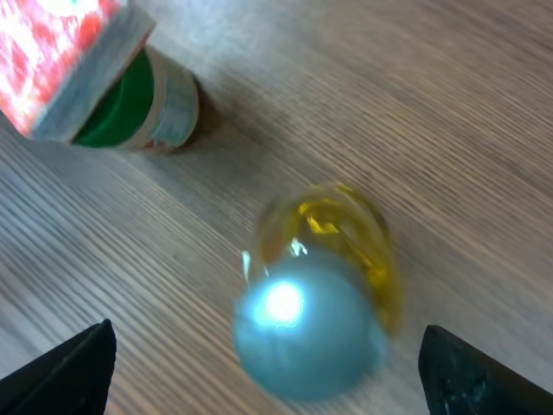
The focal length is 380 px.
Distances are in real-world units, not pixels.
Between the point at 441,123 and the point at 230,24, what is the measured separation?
0.147m

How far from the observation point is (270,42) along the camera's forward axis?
0.238 meters

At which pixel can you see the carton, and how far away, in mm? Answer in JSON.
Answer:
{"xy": [47, 60], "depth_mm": 148}

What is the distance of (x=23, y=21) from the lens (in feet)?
0.488

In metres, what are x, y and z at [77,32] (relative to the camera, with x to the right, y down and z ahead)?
(-0.078, -0.069, 0.144)

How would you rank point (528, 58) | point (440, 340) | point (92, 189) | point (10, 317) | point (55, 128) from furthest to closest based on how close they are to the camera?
point (10, 317) → point (92, 189) → point (528, 58) → point (55, 128) → point (440, 340)

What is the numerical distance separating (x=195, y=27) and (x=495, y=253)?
9.25 inches

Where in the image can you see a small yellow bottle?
(331, 268)

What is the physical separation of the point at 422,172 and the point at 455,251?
5.0cm

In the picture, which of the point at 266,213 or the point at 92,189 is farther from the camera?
the point at 92,189

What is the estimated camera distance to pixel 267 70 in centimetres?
23.9

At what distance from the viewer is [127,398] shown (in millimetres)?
283

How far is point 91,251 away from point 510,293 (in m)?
0.283

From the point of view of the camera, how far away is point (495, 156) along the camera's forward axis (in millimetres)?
212

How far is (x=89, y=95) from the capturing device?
162 millimetres

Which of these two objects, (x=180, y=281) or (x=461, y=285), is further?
(x=180, y=281)

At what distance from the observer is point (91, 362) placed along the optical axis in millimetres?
82

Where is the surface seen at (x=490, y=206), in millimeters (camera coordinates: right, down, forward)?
(121, 0, 214)

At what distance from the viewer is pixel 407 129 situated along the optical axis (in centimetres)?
22.2
